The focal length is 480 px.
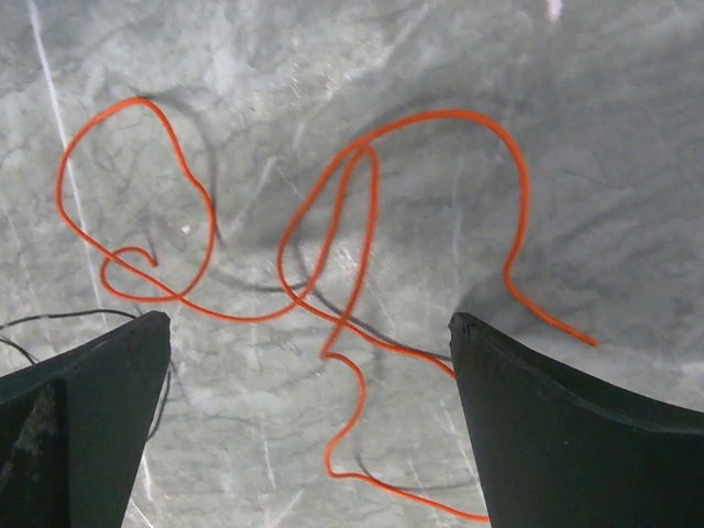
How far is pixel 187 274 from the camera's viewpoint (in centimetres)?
17.9

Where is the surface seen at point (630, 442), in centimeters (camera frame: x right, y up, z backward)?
(3.5, -2.3, -6.2)

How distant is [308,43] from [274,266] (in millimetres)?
73

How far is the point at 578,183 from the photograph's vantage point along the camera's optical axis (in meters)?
0.126

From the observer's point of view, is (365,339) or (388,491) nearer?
(365,339)

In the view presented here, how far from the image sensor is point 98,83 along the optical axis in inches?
5.99

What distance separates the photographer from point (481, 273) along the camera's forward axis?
0.145 meters

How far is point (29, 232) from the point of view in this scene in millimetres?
195

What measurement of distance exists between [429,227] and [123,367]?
91mm

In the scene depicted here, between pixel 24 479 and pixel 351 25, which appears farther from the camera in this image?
pixel 351 25

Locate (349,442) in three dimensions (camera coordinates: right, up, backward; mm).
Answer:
(-1, -73, -195)

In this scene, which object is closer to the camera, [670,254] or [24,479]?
[24,479]

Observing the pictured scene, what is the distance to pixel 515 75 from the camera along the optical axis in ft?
0.389

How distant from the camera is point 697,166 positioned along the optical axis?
0.117 meters

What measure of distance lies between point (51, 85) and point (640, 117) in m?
0.179

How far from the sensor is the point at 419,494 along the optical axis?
0.648 ft

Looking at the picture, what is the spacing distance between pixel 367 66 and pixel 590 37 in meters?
0.053

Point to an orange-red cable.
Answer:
(333, 264)
